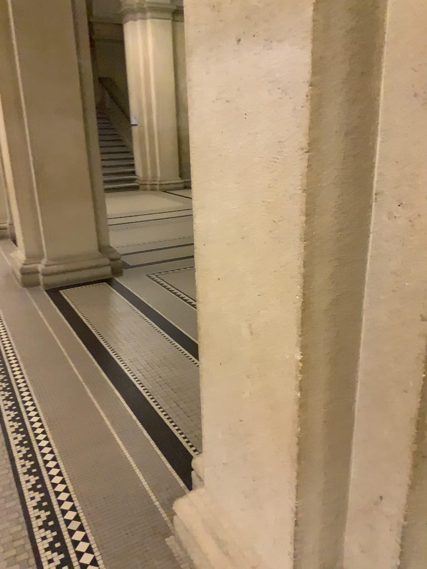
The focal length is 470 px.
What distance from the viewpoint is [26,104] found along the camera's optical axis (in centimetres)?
442

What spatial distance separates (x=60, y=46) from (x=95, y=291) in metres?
2.33

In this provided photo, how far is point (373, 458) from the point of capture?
47.0 inches

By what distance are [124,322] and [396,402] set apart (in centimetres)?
310

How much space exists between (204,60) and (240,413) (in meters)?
0.98

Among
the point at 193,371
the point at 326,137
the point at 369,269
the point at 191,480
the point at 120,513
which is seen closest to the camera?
the point at 326,137

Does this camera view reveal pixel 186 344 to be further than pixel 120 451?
Yes

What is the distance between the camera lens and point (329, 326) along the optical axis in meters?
1.11

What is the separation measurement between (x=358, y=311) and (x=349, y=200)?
28cm

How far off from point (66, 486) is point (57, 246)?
3234mm

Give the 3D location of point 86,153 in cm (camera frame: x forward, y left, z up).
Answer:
(481, 128, 127)

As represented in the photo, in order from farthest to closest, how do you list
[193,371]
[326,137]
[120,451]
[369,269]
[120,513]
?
1. [193,371]
2. [120,451]
3. [120,513]
4. [369,269]
5. [326,137]

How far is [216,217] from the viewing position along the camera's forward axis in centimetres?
132

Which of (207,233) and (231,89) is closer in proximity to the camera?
(231,89)

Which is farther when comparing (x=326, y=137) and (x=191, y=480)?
(x=191, y=480)

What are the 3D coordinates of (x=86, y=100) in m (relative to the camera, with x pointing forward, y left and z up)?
(4.68, 1.25, 1.77)

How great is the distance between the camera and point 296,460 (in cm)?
120

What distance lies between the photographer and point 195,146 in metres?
1.40

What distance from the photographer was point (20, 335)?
3.74m

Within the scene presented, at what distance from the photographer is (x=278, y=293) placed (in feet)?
3.65

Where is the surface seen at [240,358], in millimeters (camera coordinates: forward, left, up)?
(1323, -77, -223)

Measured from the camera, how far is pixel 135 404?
279cm

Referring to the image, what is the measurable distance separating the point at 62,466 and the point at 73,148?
337 centimetres
